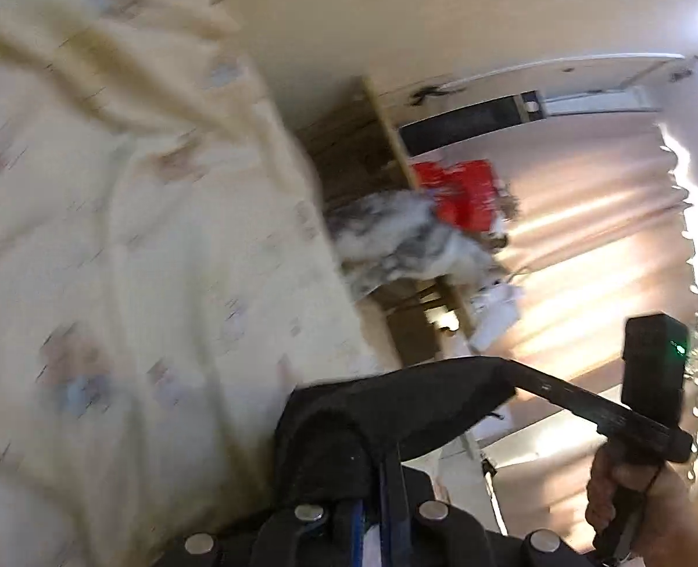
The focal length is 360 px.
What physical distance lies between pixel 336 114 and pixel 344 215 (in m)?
0.39

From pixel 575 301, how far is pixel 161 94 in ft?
5.52

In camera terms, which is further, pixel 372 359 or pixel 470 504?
pixel 470 504

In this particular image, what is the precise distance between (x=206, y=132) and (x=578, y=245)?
156.7cm

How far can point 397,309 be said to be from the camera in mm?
1246

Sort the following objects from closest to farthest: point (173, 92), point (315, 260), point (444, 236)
point (173, 92)
point (315, 260)
point (444, 236)

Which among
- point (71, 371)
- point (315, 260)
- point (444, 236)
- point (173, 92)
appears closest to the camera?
point (71, 371)

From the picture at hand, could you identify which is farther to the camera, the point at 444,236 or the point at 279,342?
the point at 444,236

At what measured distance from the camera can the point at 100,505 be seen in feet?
0.34

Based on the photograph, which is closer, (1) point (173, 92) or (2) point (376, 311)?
(1) point (173, 92)

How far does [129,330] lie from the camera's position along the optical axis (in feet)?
0.54

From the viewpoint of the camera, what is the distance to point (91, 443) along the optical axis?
0.11m

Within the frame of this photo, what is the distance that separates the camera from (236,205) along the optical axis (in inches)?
12.53

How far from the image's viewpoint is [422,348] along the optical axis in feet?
4.01

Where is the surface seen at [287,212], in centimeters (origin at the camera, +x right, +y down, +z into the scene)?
(-7.8, -9.2, 44.9)

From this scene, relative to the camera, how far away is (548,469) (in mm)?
1579

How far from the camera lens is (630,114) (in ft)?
4.05

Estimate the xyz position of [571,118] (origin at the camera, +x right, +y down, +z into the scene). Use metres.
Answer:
(0.987, -0.815, 1.299)

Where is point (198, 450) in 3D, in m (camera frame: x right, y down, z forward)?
(-0.088, 0.092, 0.176)

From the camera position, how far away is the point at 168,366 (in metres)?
0.18

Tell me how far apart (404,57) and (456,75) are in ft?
0.88

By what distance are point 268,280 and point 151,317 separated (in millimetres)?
157

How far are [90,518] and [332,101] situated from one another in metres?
0.91
